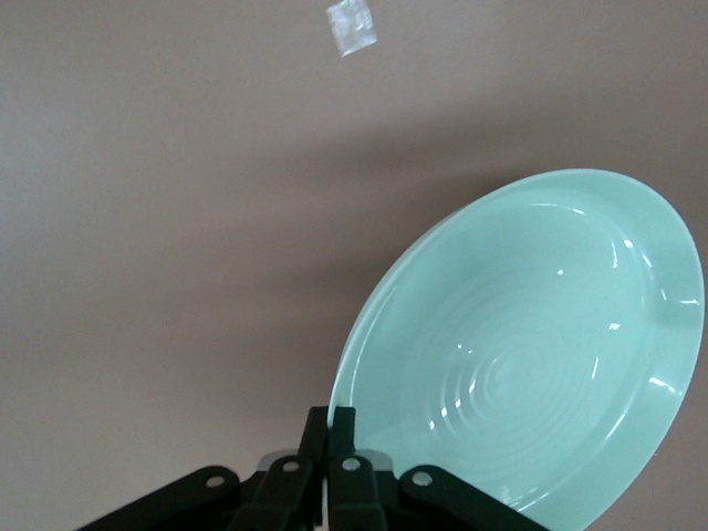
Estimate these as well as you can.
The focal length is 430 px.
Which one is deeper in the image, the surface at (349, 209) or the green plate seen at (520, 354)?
surface at (349, 209)
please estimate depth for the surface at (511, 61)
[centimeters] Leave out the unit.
27.0
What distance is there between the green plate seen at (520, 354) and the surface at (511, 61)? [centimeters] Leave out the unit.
19.2
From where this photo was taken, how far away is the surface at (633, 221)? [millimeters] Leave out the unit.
167
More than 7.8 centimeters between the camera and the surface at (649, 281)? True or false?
True
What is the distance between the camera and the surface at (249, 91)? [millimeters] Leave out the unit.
296
